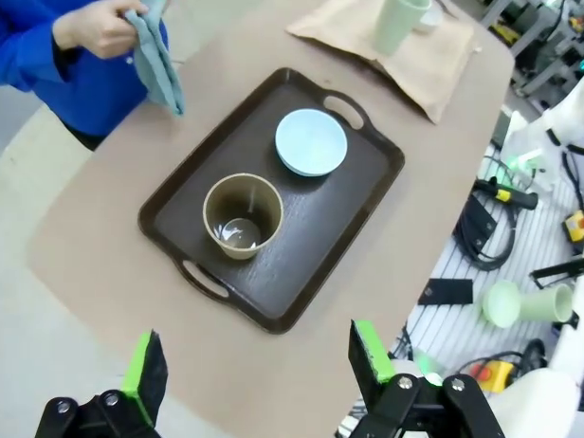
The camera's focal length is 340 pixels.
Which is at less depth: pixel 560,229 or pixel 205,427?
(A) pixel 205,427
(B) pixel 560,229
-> (B)
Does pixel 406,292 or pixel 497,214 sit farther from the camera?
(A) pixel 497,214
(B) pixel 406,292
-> (A)
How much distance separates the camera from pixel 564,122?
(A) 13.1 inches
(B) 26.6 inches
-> (B)
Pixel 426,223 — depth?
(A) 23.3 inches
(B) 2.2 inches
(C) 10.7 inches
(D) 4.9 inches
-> (A)
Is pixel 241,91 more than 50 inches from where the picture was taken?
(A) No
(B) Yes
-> (A)
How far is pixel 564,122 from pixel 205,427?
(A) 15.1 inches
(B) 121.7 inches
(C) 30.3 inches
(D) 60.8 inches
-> (D)
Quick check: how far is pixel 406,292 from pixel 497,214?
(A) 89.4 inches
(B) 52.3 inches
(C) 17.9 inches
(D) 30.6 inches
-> (C)
